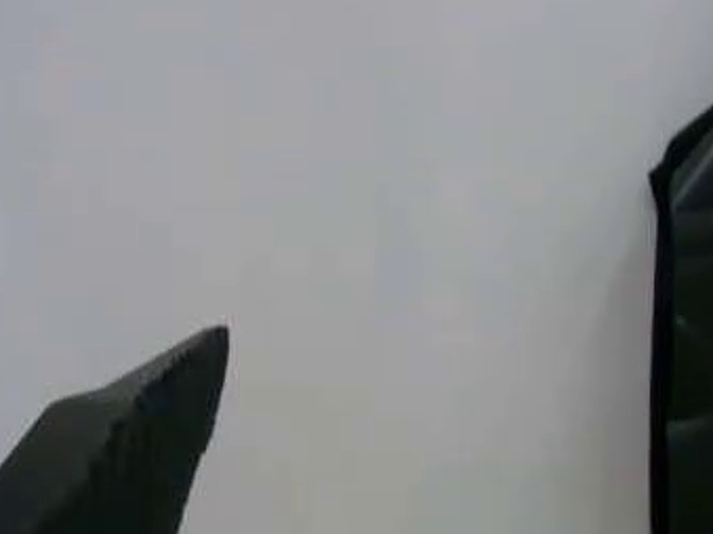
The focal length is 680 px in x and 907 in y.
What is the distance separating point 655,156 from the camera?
0.521 metres

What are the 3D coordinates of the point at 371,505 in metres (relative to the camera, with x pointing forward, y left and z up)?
(0.595, -0.014, -0.160)

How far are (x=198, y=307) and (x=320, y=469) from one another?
0.483 feet

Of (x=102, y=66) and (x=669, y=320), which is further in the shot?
(x=102, y=66)

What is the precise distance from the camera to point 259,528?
2.015ft

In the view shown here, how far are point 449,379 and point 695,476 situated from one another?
0.208m

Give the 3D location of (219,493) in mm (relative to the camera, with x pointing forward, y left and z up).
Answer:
(615, 121, -153)

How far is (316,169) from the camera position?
56.3 cm

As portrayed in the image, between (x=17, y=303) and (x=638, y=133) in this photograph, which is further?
(x=17, y=303)

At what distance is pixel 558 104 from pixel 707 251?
14.1 cm

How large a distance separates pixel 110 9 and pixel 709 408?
0.527m

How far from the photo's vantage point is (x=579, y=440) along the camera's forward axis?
55.9 centimetres

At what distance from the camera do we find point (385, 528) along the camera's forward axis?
1.958 feet

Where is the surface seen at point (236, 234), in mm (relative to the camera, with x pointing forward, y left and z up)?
(580, 96, 18)

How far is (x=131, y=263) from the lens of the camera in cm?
59.7

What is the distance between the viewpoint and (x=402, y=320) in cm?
56.9

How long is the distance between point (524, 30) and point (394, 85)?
105 millimetres

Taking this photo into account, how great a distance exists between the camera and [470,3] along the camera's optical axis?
20.76 inches

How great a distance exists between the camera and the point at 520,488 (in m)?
0.573

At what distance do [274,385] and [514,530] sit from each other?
0.759ft

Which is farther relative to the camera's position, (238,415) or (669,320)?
(238,415)
